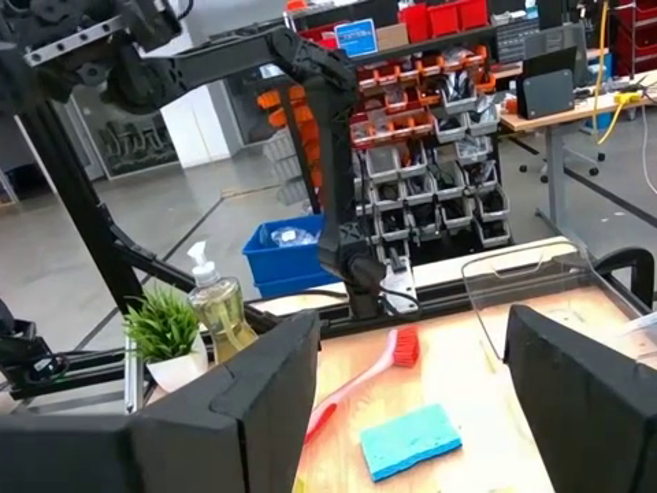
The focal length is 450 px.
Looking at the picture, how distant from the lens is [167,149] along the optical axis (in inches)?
230.65

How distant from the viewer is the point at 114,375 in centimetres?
79.1

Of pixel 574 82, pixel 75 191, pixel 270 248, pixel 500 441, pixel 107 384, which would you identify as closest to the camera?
pixel 500 441

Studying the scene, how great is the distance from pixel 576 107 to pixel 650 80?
46.1cm

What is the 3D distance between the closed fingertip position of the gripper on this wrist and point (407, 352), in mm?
527

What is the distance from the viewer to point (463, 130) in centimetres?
216.3

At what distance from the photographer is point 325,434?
1.788 ft

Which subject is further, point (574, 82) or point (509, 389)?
point (574, 82)

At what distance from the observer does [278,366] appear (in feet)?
0.243

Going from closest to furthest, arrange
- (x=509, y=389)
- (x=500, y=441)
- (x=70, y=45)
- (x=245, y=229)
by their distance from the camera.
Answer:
1. (x=70, y=45)
2. (x=500, y=441)
3. (x=509, y=389)
4. (x=245, y=229)

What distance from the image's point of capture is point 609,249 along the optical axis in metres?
2.283

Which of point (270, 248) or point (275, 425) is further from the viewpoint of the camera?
point (270, 248)

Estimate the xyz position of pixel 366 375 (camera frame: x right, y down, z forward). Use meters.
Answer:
(0.053, 0.178, 0.604)

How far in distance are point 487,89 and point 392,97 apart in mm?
482

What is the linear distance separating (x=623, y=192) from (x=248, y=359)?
350.0cm

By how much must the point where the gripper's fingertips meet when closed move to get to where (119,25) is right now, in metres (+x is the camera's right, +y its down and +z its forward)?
(-0.210, -0.221, 0.311)

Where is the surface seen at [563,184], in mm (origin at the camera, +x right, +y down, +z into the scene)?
(1447, -384, 2594)

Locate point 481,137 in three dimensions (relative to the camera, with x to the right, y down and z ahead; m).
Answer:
(0.781, -0.555, 2.189)

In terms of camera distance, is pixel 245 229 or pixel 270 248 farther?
pixel 245 229

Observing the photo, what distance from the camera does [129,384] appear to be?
68.9cm

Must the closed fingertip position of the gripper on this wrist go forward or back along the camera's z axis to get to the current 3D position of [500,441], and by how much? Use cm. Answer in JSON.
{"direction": "forward", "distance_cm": 35.4}

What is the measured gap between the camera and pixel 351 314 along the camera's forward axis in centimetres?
74.4

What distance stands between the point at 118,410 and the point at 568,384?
78.4 cm

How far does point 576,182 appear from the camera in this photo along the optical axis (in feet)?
10.608

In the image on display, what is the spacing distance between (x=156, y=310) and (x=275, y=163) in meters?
2.398

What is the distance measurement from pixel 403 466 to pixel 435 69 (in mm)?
2019

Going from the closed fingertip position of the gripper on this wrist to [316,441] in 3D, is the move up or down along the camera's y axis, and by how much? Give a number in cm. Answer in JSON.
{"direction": "down", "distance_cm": 21.9}
